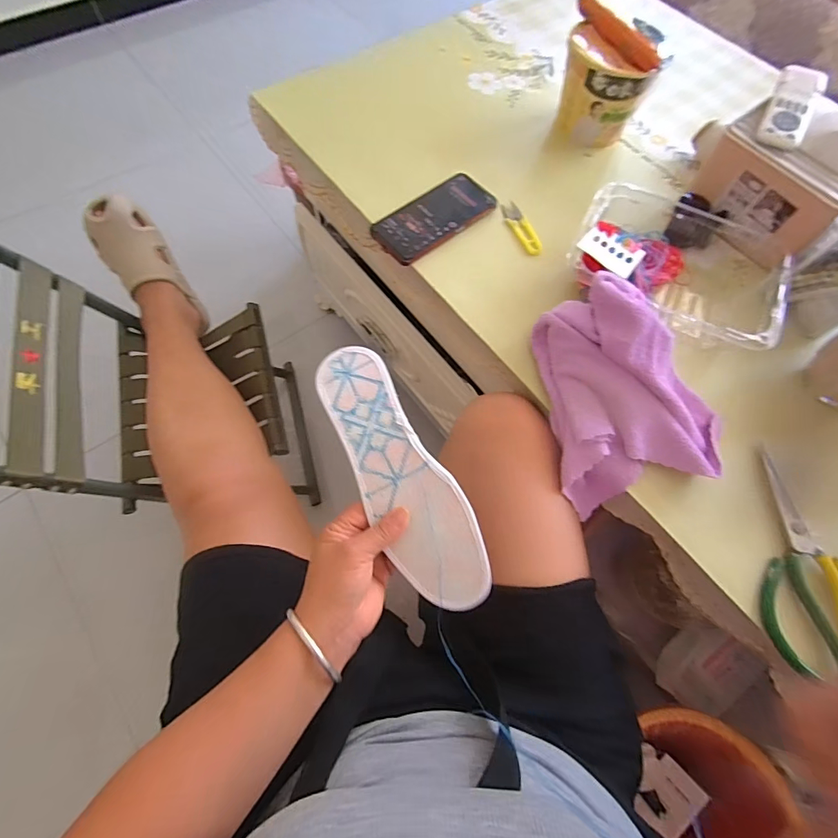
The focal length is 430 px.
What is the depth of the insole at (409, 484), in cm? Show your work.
Edges: (328, 354), (473, 609)
Real size parallel to the image plane ≈ 25.9 cm
Apparent size = √((473 − 328)² + (609 − 354)²) = 293 px
Depth = focal length × real size / apparent size = 430 × 25.9 / 293 = 38.0 cm
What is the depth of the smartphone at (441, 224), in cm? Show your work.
Edges: (383, 251), (485, 189)
Real size parallel to the image plane ≈ 15.5 cm
Apparent size = √((485 − 383)² + (251 − 189)²) = 119 px
Depth = focal length × real size / apparent size = 430 × 15.5 / 119 = 56.0 cm
